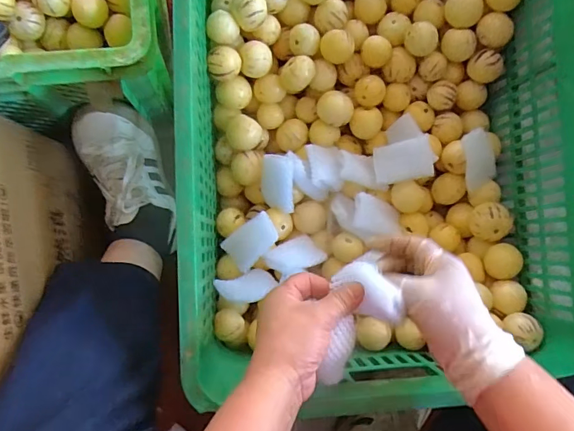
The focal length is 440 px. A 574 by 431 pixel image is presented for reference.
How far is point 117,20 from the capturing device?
463 mm

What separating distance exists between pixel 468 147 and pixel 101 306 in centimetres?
45.1

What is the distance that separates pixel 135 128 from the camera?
56.2 cm

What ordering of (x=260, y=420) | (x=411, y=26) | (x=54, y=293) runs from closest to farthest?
(x=260, y=420), (x=54, y=293), (x=411, y=26)

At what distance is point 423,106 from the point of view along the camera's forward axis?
573 millimetres

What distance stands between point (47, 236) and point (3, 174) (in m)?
0.087

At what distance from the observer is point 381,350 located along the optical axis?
20.32 inches

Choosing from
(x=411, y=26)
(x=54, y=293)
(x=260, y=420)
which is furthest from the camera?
(x=411, y=26)

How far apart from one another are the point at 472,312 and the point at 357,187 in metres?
0.259

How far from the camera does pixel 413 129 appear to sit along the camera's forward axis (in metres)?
0.540

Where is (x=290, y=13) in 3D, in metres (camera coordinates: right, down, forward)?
(0.005, -0.257, 0.559)

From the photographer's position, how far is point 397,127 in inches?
22.27

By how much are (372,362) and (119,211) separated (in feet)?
1.158

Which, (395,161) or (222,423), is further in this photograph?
(395,161)

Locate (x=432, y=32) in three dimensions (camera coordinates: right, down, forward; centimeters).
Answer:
(17.7, -22.2, 53.4)

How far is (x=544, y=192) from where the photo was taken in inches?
19.80

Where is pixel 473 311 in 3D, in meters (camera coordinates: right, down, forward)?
(0.148, 0.076, 0.348)

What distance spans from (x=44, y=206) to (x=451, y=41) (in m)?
0.520

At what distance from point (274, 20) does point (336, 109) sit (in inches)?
5.24

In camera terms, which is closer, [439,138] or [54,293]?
[54,293]

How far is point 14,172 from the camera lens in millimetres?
445

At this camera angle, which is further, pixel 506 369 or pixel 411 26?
pixel 411 26

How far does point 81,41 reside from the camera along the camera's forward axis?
47.1cm
